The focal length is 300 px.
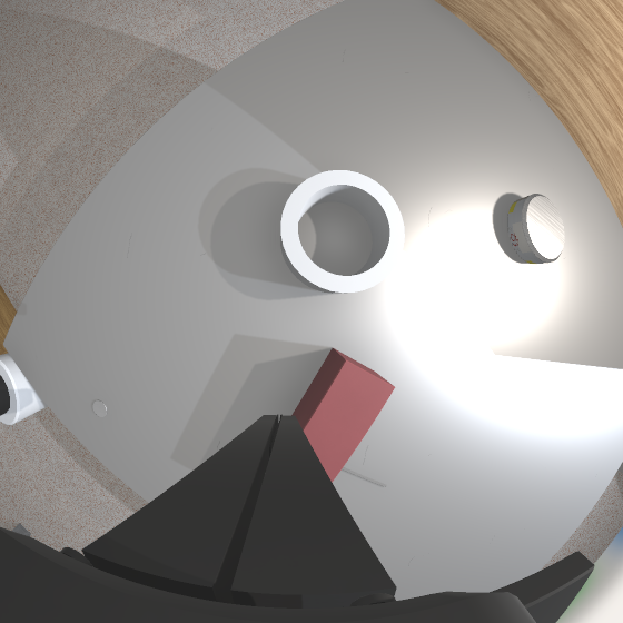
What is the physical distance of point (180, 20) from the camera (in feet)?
2.758

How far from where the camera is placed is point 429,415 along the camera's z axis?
0.304 m

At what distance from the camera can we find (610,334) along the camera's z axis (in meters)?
0.344

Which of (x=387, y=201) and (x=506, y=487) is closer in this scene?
(x=387, y=201)

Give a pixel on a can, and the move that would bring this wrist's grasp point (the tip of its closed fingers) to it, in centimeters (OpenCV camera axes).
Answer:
(535, 229), offset (27.0, -14.2, 15.1)

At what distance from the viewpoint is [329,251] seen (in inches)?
11.14

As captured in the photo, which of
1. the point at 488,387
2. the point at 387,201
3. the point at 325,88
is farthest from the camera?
the point at 488,387

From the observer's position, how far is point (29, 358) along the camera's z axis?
24.9 centimetres

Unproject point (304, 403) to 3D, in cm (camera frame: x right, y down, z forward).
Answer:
(-0.7, 8.4, 26.9)

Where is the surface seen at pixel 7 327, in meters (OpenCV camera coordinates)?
(-1.146, 0.061, 0.731)

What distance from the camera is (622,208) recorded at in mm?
318

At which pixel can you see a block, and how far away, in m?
[340,408], 0.232 m

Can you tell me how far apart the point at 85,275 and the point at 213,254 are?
0.482 ft

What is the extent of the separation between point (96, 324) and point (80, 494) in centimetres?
130.6

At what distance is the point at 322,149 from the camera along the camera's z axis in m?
0.277

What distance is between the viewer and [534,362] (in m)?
0.320

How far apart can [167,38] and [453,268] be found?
150.4 centimetres

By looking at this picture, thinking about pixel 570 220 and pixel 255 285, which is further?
pixel 570 220

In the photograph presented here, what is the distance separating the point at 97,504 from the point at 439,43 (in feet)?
5.856
